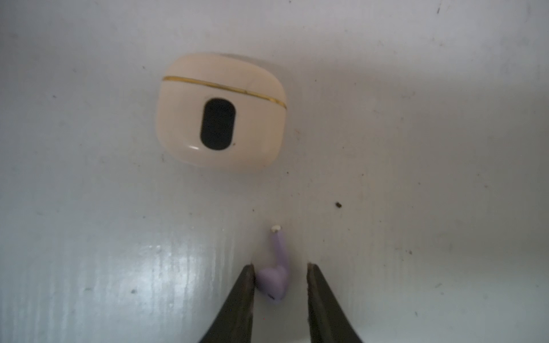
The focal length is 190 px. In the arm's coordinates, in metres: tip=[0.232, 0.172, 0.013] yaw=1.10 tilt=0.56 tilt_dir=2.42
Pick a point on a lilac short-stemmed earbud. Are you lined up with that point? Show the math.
Lilac short-stemmed earbud: pixel (276, 273)
Going straight down, the gripper lands at: (279, 274)
Gap right in the picture ≈ -0.001 m
Gap up in the picture ≈ 0.000 m
Picture right, in the arm's axes = (cos(yaw), sin(yaw)) = (cos(1.10), sin(1.10)) = (0.454, 0.891)
Picture up, in the arm's axes = (-sin(yaw), cos(yaw)) = (-0.891, 0.454)
Move = gap right × picture right + gap up × picture up = -0.001 × (0.454, 0.891) + 0.000 × (-0.891, 0.454) = (0.000, -0.001) m
Target = tip + move = (0.232, 0.172) + (0.000, -0.001) = (0.232, 0.171) m
Distance to move = √(0.000² + (-0.001)²) = 0.001 m
Lined up (within 0.02 m)? 0.001 < 0.02, so yes
